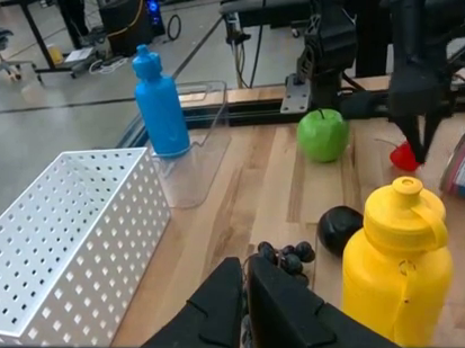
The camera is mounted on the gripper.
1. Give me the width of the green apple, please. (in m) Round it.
Around 0.08m, I'd say.
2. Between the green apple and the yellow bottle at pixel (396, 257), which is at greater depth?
Looks like the green apple.
